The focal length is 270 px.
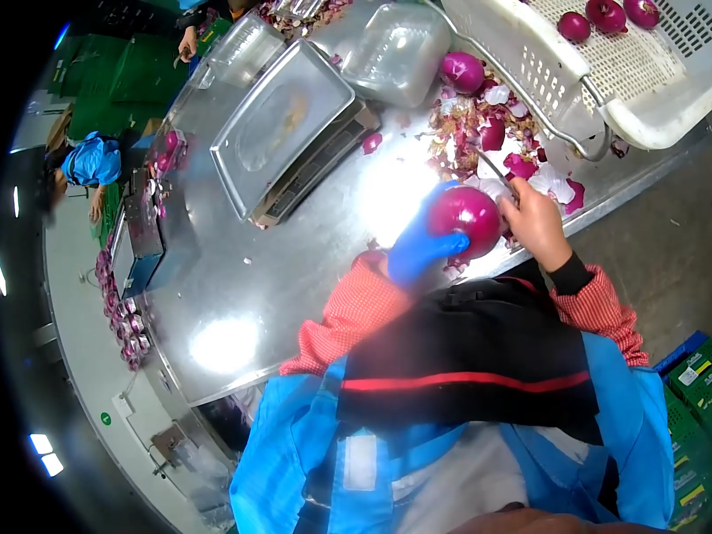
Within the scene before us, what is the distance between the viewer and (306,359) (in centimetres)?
34.4

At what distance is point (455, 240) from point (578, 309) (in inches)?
7.07

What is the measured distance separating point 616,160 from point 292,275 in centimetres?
73.9

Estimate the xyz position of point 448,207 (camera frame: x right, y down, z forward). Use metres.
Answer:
(0.101, -0.067, 0.287)

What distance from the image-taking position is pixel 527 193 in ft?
0.951

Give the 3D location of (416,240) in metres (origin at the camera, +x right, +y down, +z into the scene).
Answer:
(0.069, -0.030, 0.303)

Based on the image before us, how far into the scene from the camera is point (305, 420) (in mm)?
199

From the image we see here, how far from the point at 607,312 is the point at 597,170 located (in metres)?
0.294

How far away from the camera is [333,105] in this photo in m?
0.410

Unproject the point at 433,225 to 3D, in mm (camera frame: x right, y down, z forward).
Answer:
(86, -46, 293)

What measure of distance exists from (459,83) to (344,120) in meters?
0.207

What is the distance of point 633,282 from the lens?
78.6 centimetres

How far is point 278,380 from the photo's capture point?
0.293m

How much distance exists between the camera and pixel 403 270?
1.012 ft

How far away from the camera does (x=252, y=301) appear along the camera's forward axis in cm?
73.7

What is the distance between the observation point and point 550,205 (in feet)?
0.919

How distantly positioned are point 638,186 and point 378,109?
20.47 inches
